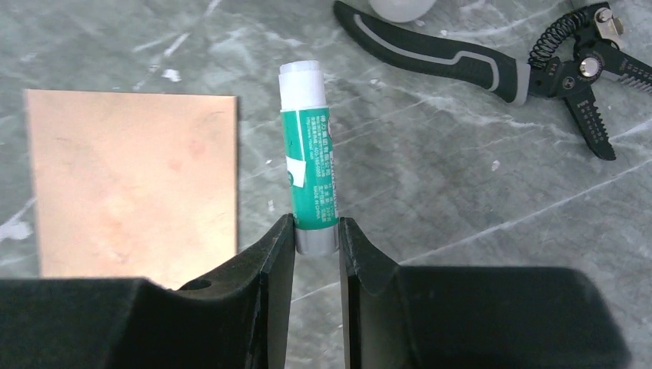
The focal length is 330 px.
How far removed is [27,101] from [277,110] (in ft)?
0.440

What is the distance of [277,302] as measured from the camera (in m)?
0.102

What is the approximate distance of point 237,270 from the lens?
0.282 ft

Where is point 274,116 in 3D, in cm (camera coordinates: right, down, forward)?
(-3.1, -3.5, 17.7)

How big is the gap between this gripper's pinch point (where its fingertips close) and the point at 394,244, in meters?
0.057

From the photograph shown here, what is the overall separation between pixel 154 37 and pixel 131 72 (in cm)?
2.2

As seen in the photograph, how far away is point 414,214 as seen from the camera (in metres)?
0.184

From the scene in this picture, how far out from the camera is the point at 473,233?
185 millimetres

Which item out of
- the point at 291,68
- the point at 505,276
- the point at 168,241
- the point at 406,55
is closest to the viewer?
the point at 505,276

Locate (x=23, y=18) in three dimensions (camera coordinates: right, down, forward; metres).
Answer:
(-0.159, -0.085, 0.170)

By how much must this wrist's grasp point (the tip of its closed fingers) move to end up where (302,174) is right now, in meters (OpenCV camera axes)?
(-0.006, -0.022, -0.018)

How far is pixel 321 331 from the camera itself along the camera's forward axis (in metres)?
0.195

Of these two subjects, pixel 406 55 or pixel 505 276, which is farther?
pixel 406 55

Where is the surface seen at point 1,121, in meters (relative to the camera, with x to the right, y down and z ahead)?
(-0.178, -0.033, 0.178)

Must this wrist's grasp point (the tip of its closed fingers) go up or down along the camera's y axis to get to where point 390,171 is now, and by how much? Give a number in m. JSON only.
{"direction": "up", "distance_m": 0.025}

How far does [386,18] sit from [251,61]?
7.1 cm

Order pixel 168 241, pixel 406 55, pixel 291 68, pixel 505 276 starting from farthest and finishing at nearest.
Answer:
pixel 168 241
pixel 406 55
pixel 291 68
pixel 505 276

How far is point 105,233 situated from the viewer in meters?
0.185

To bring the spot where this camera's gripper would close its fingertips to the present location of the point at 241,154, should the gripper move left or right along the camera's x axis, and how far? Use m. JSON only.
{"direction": "left", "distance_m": 0.043}

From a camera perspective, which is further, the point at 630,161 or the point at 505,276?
the point at 630,161

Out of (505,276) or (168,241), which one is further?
(168,241)

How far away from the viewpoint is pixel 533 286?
3.3 centimetres

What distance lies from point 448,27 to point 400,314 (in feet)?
0.555

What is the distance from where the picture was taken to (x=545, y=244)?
0.186 meters

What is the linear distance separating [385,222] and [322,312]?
0.064 meters

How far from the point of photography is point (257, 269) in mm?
87

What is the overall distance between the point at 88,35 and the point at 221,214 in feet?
0.376
